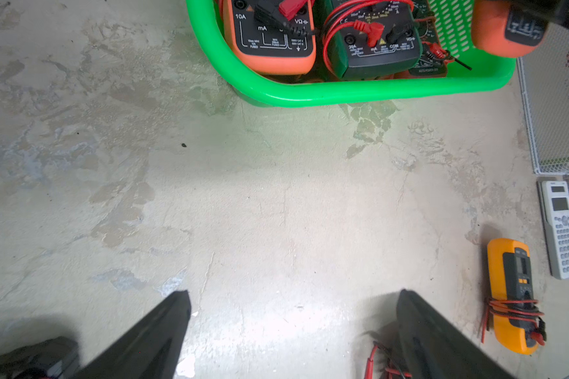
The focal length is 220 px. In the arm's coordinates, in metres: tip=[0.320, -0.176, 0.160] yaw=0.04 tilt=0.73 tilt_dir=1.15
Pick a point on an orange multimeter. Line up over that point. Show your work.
Orange multimeter: pixel (518, 332)
Spot straight below the gripper: (246, 254)
Offset right in the picture ≈ 0.345 m
Offset up in the picture ≈ -0.106 m
Picture right, in the arm's axes = (cos(yaw), sin(yaw)) = (cos(0.04), sin(0.04)) = (0.999, 0.040)
Picture up, in the arm's axes = (-sin(yaw), cos(yaw)) = (-0.040, 0.999)
Move = offset right * picture right + offset up * picture up = 0.345 * (0.999, 0.040) + (-0.106) * (-0.040, 0.999) = (0.349, -0.092) m
Goal = tip + move = (0.320, -0.176) + (0.349, -0.092) = (0.669, -0.268) m
Distance to move = sqrt(0.349^2 + (-0.092)^2) = 0.361 m
Lined up already (within 0.02 m)? 0.361 >= 0.02, so no
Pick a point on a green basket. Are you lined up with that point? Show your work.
Green basket: pixel (451, 2)
Spot straight below the gripper: (246, 254)
Offset right in the picture ≈ 0.263 m
Offset up in the picture ≈ 0.311 m
Picture right, in the arm's axes = (cos(yaw), sin(yaw)) = (cos(0.04), sin(0.04)) = (0.999, 0.040)
Picture up, in the arm's axes = (-sin(yaw), cos(yaw)) = (-0.040, 0.999)
Move = offset right * picture right + offset up * picture up = 0.263 * (0.999, 0.040) + 0.311 * (-0.040, 0.999) = (0.250, 0.321) m
Goal = tip + move = (0.320, -0.176) + (0.250, 0.321) = (0.570, 0.145) m
Distance to move = sqrt(0.250^2 + 0.321^2) = 0.407 m
Lined up (within 0.02 m)? 0.407 >= 0.02, so no
